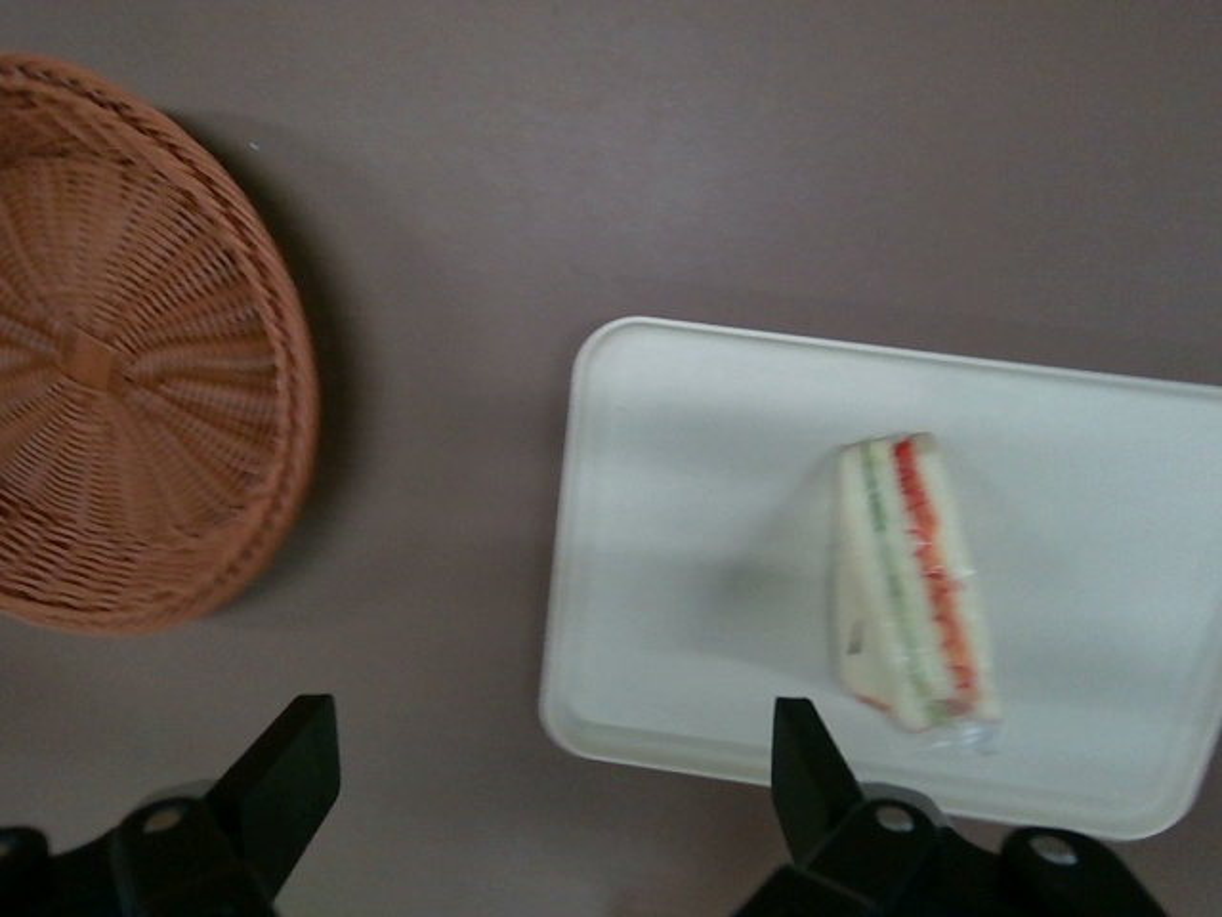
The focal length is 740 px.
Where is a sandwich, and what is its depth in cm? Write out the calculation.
Pixel: (915, 583)
Opposite edges: (875, 439), (926, 731)
Span in the image = √((926 − 875)² + (731 − 439)²) = 296 px
True span ≈ 14.8 cm
Distance = focal length × true span ÷ span in the image = 740 × 14.8 ÷ 296 = 37.0 cm
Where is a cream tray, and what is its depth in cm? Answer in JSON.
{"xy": [688, 556], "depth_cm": 42.0}
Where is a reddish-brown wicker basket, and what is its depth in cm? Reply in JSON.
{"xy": [132, 461], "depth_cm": 42.3}
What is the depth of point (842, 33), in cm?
34.8
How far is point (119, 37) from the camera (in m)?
0.379
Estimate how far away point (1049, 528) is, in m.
0.397
